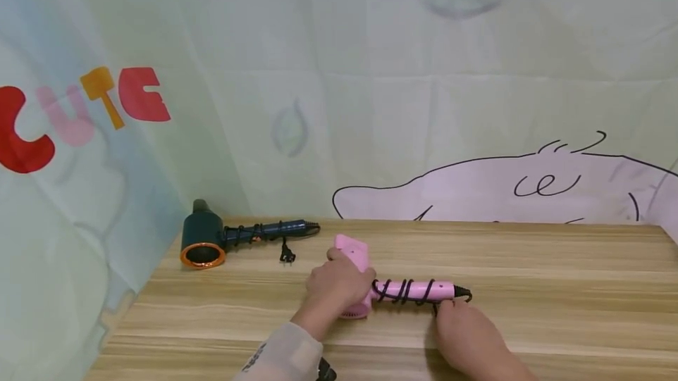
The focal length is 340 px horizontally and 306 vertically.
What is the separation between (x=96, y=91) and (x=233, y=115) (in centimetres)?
18.8

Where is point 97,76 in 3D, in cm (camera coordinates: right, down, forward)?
(-34.4, -18.0, 51.7)

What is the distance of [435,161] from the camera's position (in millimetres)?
622

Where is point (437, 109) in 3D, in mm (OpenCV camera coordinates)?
(159, -144, 560)

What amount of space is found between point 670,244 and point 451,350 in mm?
550

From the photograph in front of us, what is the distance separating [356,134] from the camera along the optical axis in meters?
0.60

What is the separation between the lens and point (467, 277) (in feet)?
1.95

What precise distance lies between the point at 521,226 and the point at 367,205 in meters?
0.33

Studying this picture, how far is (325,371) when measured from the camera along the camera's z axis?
40.7 cm

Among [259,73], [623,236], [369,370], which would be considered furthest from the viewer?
[623,236]

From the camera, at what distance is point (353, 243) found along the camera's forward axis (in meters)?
0.61

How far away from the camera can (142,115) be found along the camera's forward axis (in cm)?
59.4

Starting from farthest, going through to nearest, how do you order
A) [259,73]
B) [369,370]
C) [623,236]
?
[623,236]
[259,73]
[369,370]

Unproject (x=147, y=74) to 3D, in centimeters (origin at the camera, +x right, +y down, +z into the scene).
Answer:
(-29.9, -20.0, 56.5)

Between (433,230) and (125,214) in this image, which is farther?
(433,230)

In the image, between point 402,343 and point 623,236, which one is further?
point 623,236

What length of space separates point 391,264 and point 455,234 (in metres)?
0.16

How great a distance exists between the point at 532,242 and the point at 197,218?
2.164 feet

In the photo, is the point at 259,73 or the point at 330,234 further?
the point at 330,234

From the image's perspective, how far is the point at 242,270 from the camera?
635 mm

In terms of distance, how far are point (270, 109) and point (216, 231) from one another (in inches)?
10.56

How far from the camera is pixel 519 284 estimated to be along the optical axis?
0.58 meters

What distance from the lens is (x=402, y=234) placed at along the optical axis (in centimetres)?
67.6
